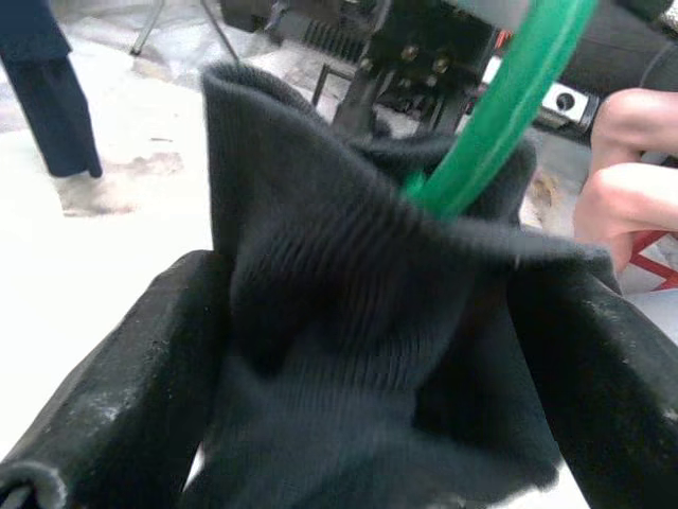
The spot at [534, 261] sits 3.2 inches from the camera.
The distance from the camera to the spot at [479, 220] comes out to 2.8 inches.
Of the spot at [584, 454] and the spot at [521, 343], nearest the camera position is the spot at [584, 454].
The distance from the camera to the spot at [293, 455] comes out to 2.6 inches.
